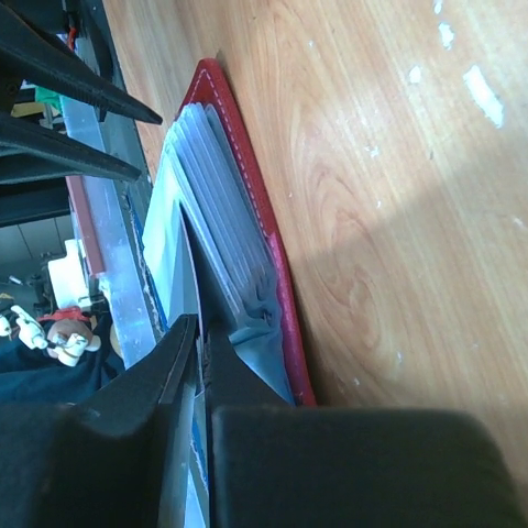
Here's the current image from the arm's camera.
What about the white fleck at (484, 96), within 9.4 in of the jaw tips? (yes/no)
yes
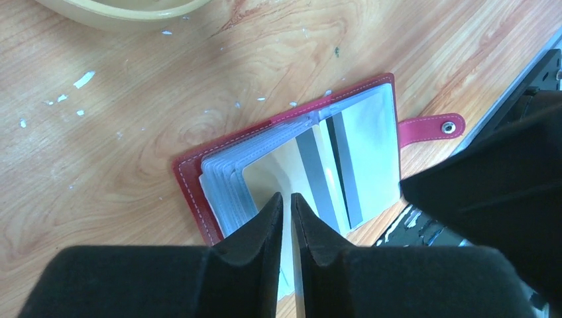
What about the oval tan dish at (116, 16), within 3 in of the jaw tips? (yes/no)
no
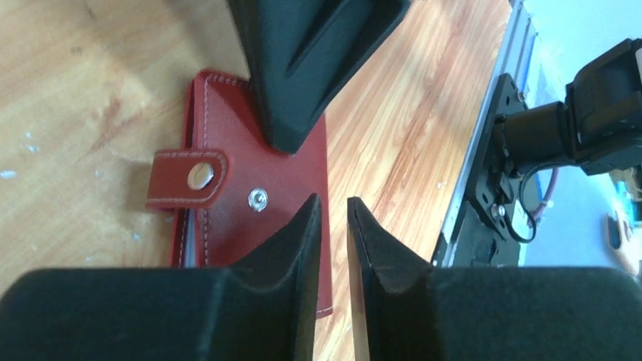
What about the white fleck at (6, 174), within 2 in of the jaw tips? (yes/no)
no
